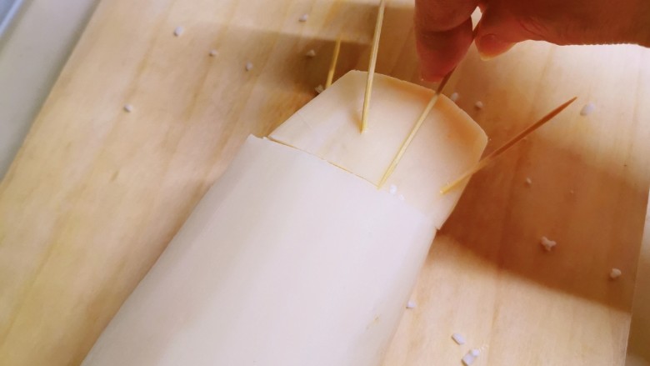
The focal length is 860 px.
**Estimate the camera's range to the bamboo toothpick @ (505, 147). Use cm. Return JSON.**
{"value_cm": 26.7}

